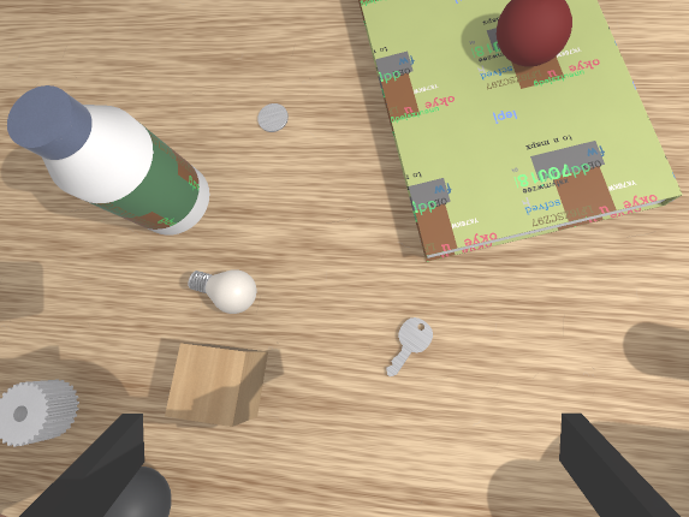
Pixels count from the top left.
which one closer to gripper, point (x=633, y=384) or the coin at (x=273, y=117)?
I'd say point (x=633, y=384).
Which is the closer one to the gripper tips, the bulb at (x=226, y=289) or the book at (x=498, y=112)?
It would be the bulb.
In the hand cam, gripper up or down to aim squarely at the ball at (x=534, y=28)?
Looks like up.
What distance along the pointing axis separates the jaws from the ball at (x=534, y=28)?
14.9cm from the fingertips.
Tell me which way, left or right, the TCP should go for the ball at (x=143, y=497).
Left, no doubt.
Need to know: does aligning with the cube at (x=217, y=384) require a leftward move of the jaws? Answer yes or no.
Yes
